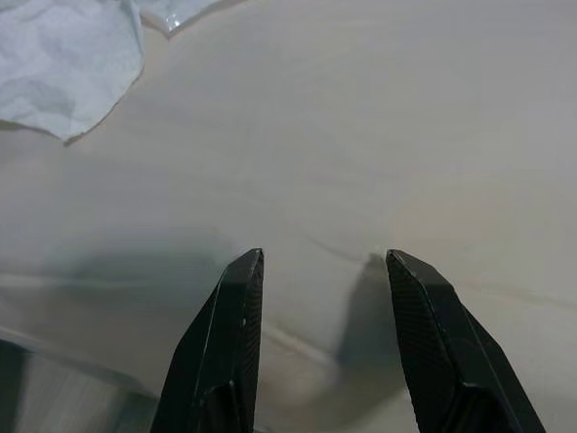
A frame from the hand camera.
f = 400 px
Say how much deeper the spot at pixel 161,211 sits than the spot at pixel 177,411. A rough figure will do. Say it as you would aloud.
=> Seven centimetres.
